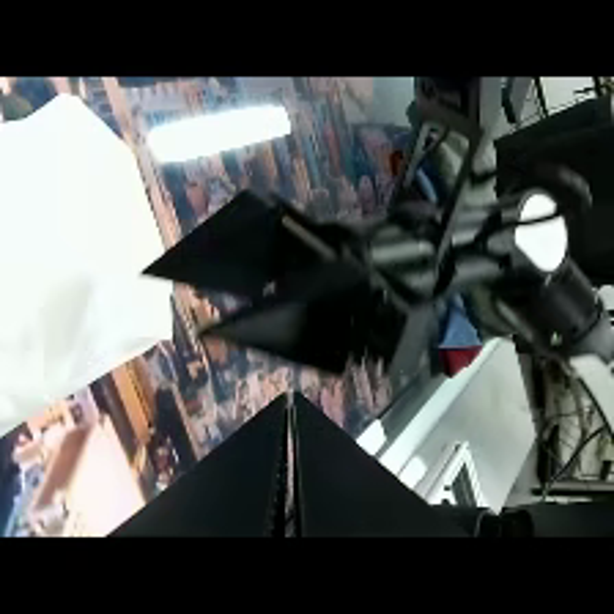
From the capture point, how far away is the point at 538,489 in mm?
3327

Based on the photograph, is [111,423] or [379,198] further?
[379,198]

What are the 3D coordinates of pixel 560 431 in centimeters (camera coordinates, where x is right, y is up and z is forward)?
(147.9, -61.9, 354.9)

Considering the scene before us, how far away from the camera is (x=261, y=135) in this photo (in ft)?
2.269

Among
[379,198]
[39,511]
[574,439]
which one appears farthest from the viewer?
[574,439]

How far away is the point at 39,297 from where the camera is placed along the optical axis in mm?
465

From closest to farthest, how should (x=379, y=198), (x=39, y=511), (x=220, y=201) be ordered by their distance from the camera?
(x=39, y=511) < (x=220, y=201) < (x=379, y=198)

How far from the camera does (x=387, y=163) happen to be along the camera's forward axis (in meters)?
0.908

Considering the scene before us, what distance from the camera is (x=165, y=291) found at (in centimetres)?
56.2

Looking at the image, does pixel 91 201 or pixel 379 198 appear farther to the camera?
pixel 379 198

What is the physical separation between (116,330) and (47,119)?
16.5cm

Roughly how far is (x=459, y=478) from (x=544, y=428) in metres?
2.847

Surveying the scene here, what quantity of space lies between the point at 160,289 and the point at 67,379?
0.118 meters

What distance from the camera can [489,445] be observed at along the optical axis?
3.536ft

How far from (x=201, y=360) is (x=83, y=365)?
12.8 centimetres

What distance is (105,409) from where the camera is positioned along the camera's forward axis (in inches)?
6.03

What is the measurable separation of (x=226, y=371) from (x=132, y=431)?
12.1cm

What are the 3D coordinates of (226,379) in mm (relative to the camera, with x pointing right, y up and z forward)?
(-56, -59, 618)

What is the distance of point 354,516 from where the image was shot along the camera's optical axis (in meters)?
0.107

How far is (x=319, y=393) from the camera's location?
73.2cm

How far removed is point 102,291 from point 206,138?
200 mm

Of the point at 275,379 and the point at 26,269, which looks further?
the point at 275,379

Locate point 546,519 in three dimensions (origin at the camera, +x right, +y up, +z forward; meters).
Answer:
(0.280, -0.218, 0.708)
